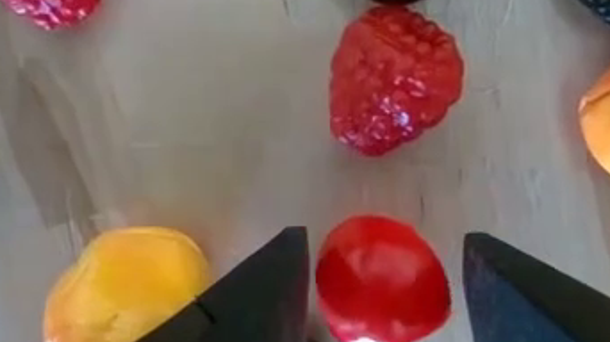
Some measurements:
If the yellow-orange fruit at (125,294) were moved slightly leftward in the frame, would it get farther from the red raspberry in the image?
yes
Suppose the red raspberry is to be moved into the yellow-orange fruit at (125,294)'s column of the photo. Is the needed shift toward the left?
yes
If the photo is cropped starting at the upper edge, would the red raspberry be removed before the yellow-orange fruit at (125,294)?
yes
